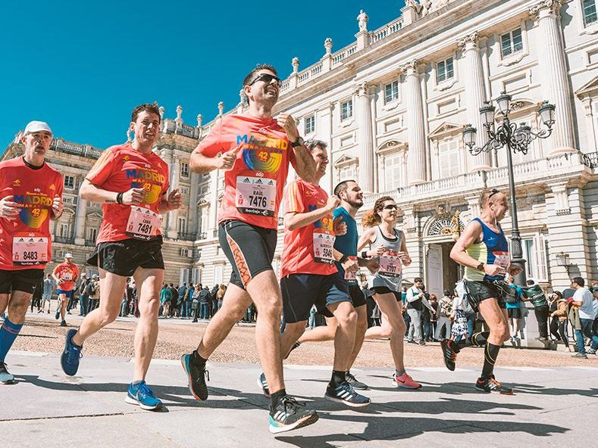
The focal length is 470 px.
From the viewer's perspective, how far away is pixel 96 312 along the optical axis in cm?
324

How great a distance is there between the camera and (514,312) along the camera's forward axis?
12.9 meters

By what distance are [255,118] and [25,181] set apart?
215 cm

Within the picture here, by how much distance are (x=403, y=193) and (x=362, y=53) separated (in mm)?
9942

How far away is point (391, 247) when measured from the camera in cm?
502

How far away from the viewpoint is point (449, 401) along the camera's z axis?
3785 mm

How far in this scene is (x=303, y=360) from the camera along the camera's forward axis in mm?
6587

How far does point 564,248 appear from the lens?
68.5 feet

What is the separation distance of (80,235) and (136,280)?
147ft

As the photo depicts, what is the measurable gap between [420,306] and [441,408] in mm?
10874

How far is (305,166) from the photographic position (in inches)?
121

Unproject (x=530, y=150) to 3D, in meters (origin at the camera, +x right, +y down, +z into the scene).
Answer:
(10.49, -3.38, 22.88)

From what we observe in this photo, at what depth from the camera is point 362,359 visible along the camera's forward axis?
7871 millimetres

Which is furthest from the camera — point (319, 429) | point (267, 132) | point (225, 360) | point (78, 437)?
point (225, 360)

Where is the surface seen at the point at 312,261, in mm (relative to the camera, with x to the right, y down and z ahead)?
(94, 288, 3676)

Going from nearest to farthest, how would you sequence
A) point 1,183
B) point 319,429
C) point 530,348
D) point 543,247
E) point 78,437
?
point 78,437 < point 319,429 < point 1,183 < point 530,348 < point 543,247

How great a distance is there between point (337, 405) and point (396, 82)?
92.1 feet

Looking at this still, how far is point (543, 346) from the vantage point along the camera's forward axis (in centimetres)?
1389

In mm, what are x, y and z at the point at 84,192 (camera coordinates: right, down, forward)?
(-1658, -243, 3449)

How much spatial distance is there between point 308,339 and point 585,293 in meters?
9.08

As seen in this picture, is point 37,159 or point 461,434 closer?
point 461,434

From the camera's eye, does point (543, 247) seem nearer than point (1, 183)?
No

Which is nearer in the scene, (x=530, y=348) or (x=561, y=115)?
(x=530, y=348)
